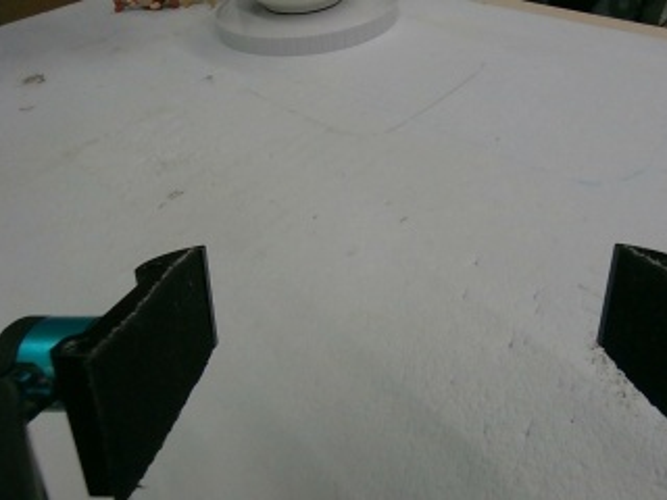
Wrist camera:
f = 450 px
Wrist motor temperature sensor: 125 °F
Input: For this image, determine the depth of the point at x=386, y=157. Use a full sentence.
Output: From the viewpoint of this photo, the point at x=386, y=157 is 247 mm away.
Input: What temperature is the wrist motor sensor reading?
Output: 125 °F
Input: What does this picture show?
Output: Two black gripper fingers are held open over a mostly bare, scuffed white surface, with a round pale object at the far edge.
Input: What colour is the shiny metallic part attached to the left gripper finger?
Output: Teal blue
